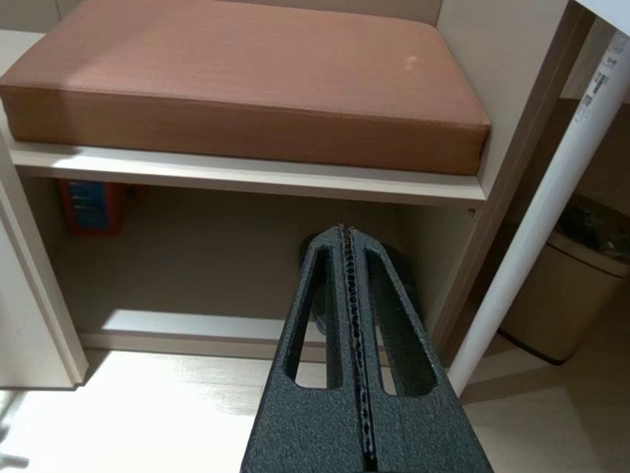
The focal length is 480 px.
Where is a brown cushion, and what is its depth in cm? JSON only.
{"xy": [243, 83], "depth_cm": 68.0}
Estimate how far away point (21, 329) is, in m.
0.756
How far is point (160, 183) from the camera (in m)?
0.677
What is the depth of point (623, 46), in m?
0.465
